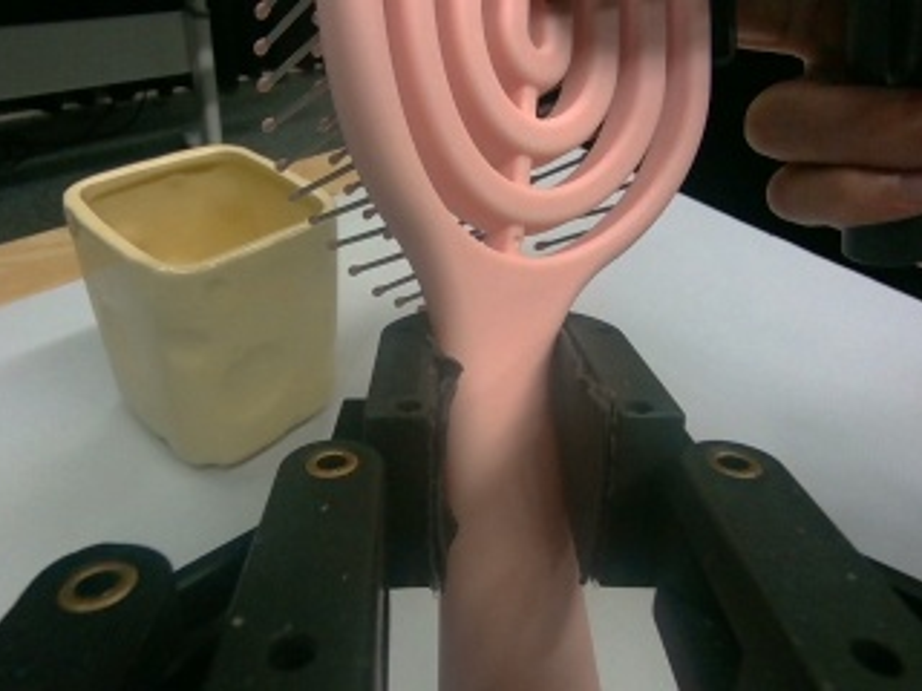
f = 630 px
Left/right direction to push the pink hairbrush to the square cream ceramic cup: left.
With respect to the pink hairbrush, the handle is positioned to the right in the frame.
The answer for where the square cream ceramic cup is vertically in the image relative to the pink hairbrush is down.
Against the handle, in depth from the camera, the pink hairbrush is closer.
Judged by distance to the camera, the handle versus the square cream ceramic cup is closer.
